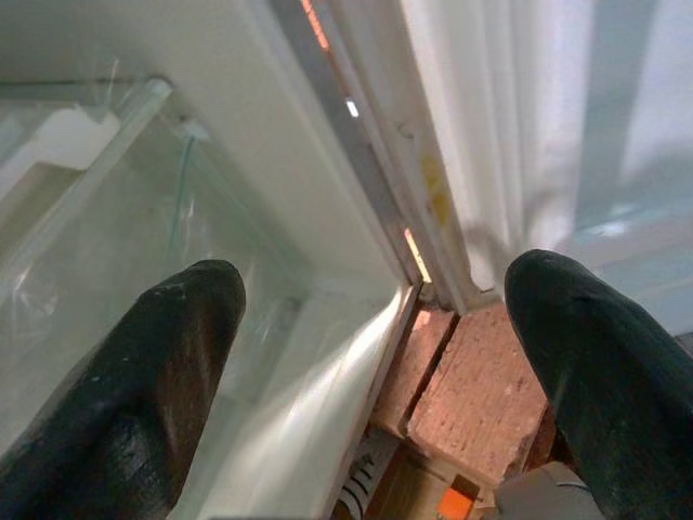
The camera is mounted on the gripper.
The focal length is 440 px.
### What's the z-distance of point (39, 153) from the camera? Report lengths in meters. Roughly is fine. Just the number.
0.20

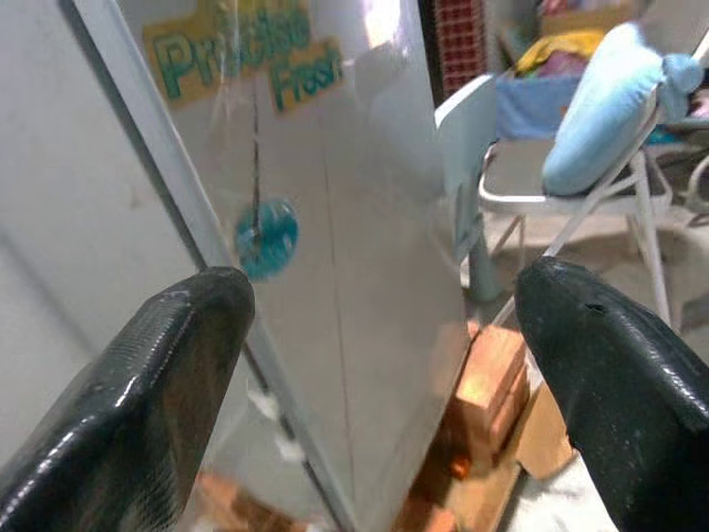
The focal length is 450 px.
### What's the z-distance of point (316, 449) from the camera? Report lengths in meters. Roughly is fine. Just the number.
0.50

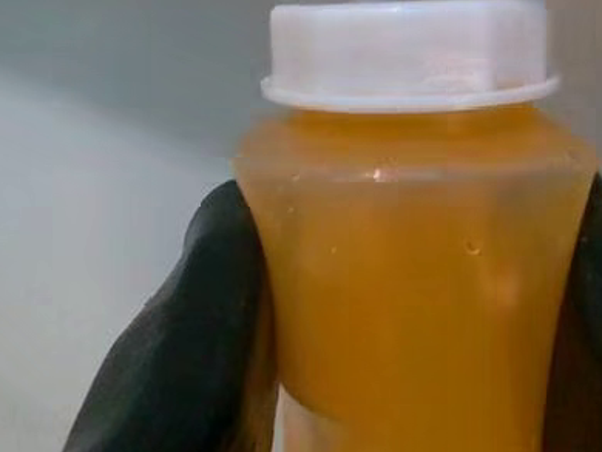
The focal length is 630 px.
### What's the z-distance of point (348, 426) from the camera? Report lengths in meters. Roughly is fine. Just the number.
0.07

